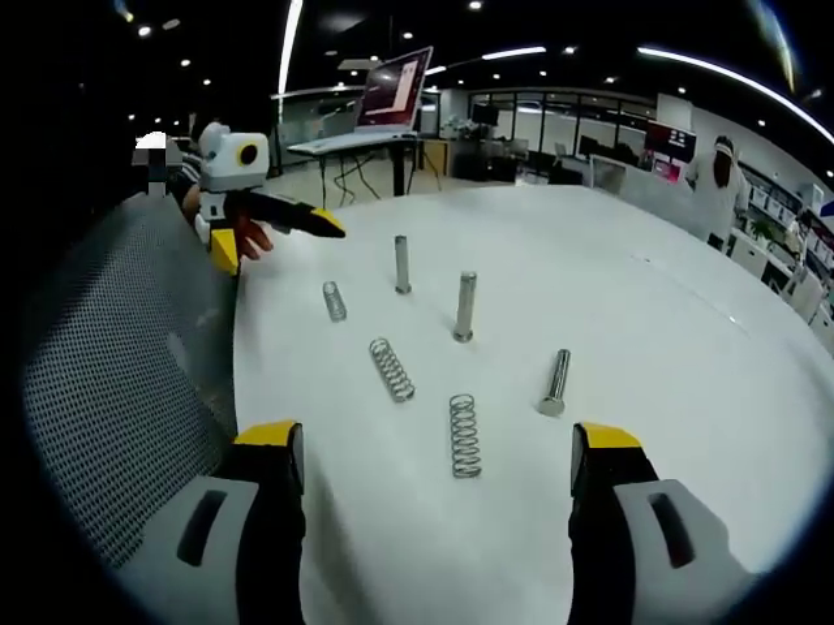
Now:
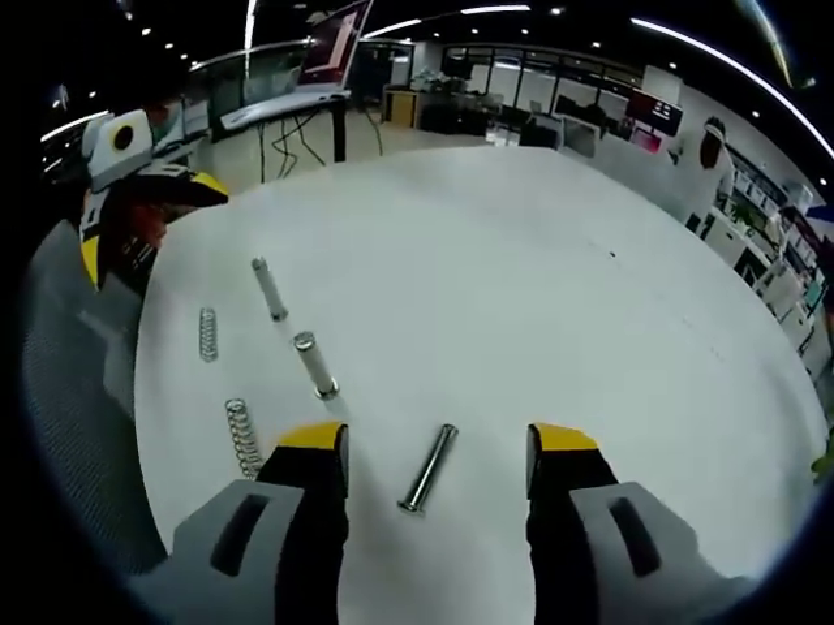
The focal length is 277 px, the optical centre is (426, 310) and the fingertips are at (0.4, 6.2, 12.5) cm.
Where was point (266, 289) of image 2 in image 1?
[400, 264]
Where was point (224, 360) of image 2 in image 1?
[351, 321]
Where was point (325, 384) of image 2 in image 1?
[466, 327]
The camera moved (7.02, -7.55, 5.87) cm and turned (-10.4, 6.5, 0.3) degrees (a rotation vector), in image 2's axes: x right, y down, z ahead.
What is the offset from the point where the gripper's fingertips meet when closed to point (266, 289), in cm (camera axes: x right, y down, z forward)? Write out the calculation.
Same point in image 1: (400, 264)
Lens distortion: too large to triangulate
Depth by eye ≈ 18.8 cm
Right of the camera ≈ -12.4 cm
Down from the camera ≈ -1.6 cm
Offset = (right, down, depth) - fingertips = (-12.4, -1.6, 18.8) - (0.4, 6.2, 12.5) = (-12.8, -7.8, 6.3) cm
Would the fingertips close on that exact spot? no
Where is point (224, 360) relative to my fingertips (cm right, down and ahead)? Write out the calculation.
Same point in image 1: (351, 321)
Lens distortion: too large to triangulate
Depth by eye ≈ 17.9 cm
Right of the camera ≈ -16.5 cm
Down from the camera ≈ 4.1 cm
Offset = (right, down, depth) - fingertips = (-16.5, 4.1, 17.9) - (0.4, 6.2, 12.5) = (-16.9, -2.1, 5.4) cm
Would the fingertips close on that exact spot? no
